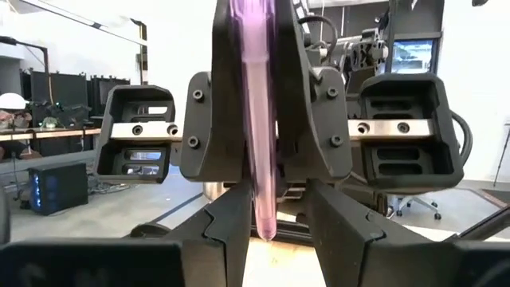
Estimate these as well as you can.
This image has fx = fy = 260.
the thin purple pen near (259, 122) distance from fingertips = 3.4 cm.
